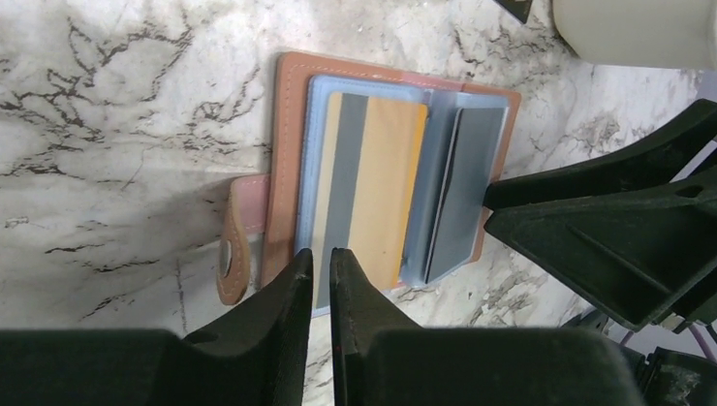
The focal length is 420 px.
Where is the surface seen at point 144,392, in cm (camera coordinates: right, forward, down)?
(-1.6, 3.0, 1.4)

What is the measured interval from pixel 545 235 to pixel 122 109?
183 millimetres

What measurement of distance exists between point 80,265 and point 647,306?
0.226 m

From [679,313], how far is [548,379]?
20.9cm

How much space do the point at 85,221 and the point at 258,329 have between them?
0.225 feet

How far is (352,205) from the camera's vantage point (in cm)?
16.7

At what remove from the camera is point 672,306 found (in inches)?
7.66

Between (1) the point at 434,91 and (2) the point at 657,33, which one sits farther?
(2) the point at 657,33

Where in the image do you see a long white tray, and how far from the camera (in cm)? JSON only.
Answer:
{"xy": [645, 11], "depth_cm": 21.8}

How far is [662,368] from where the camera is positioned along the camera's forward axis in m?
0.414

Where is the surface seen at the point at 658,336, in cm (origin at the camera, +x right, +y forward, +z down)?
(32.5, 46.3, 14.5)

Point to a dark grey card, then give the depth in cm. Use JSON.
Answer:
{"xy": [466, 190], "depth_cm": 21.8}

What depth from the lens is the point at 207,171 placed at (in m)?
0.132

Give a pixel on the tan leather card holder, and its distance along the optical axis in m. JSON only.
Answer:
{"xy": [289, 161], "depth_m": 0.145}

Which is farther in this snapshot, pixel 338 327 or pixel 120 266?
pixel 120 266

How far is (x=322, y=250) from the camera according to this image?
163 mm

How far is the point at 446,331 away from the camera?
35mm

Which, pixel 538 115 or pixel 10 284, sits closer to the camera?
pixel 10 284

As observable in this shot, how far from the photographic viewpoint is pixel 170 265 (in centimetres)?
13.1

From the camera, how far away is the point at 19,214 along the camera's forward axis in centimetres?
10.1
